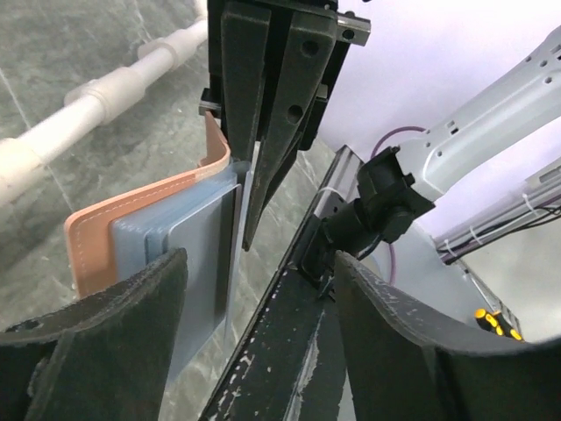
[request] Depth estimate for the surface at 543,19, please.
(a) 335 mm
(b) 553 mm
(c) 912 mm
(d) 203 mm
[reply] b
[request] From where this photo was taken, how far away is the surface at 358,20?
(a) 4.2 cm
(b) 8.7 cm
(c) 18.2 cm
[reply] c
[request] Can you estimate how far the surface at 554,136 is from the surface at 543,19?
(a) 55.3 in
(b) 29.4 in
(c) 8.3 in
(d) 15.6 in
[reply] c
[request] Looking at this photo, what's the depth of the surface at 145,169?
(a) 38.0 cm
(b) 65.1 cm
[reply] a
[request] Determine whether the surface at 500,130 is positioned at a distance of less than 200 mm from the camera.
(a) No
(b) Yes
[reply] a
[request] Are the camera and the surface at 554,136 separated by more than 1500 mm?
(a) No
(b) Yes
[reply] a
